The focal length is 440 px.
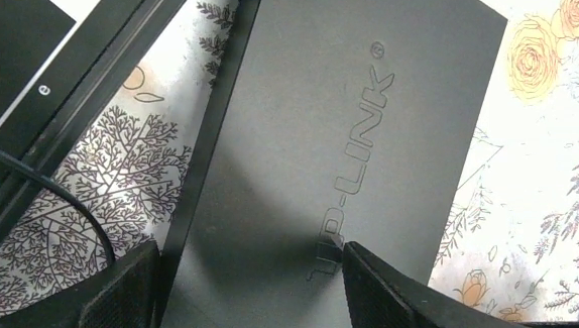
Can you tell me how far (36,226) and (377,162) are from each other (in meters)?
0.116

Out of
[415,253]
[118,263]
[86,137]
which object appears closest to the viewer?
[118,263]

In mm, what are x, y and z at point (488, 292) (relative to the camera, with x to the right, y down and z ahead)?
(101, 65, 223)

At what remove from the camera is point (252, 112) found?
0.444ft

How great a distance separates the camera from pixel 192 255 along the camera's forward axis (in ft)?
0.423

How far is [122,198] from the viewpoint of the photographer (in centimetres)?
14.3

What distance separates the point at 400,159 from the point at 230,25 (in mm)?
78

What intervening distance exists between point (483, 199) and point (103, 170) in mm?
175

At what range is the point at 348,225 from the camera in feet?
0.501

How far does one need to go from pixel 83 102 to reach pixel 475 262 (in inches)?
7.61

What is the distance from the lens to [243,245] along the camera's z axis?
0.136 meters

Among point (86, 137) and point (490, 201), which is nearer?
point (86, 137)

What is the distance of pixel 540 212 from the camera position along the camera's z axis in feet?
0.773

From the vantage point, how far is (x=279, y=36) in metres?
0.138

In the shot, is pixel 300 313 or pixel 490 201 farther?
pixel 490 201

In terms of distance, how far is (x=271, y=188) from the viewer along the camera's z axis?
139 mm

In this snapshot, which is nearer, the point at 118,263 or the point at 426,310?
the point at 426,310

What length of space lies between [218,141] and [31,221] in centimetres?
6.5

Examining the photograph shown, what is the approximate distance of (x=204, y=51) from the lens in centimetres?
15.3

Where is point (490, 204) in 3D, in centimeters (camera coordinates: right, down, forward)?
(9.9, 2.0, 21.9)

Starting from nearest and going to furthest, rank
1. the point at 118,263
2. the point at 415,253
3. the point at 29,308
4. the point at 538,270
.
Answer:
1. the point at 29,308
2. the point at 118,263
3. the point at 415,253
4. the point at 538,270

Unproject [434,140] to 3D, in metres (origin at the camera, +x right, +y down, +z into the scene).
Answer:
(0.054, -0.008, 0.167)

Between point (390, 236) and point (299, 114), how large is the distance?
0.190ft
